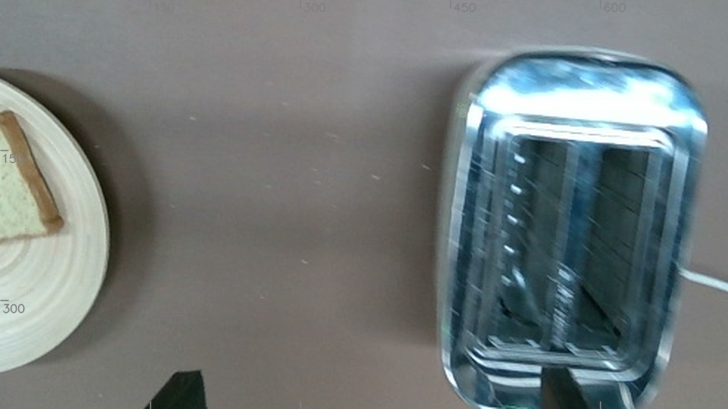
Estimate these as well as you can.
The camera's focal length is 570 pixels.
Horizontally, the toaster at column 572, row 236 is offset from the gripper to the right.
